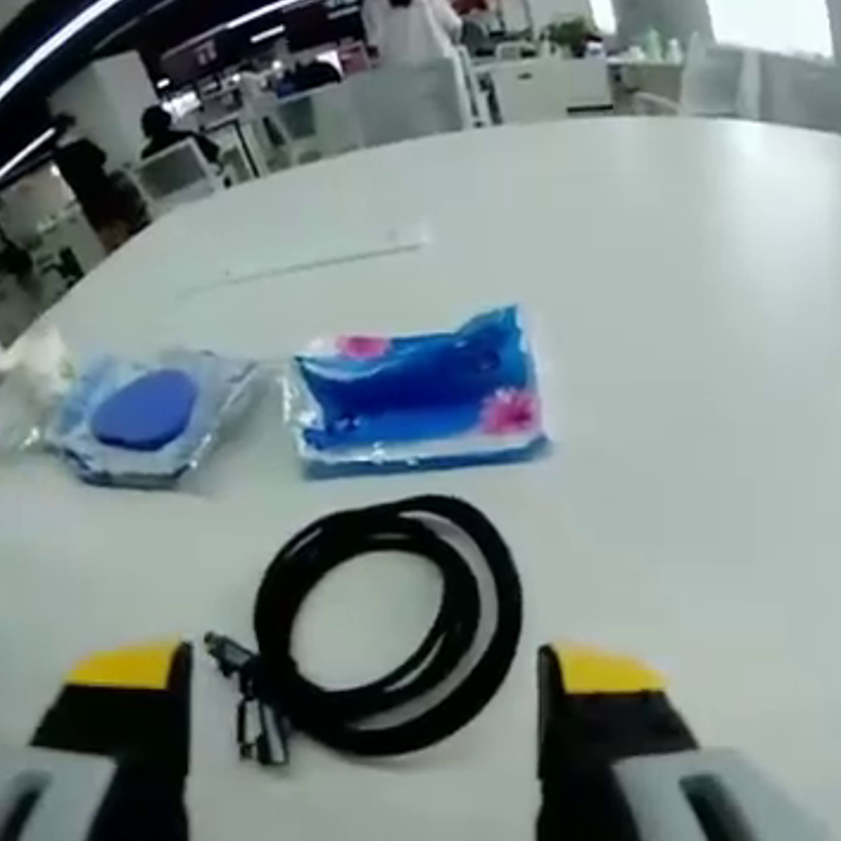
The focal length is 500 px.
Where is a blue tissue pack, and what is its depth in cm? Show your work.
Pixel: (376, 405)
Edges: (289, 423), (535, 379)
Span in the image = √((535 - 289)² + (423 - 379)²) = 250 px
True span ≈ 13.4 cm
Depth = focal length · true span / span in the image = 500 · 13.4 / 250 = 26.8 cm
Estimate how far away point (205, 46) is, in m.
2.58
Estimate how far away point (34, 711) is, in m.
0.19
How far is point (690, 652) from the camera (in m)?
0.14
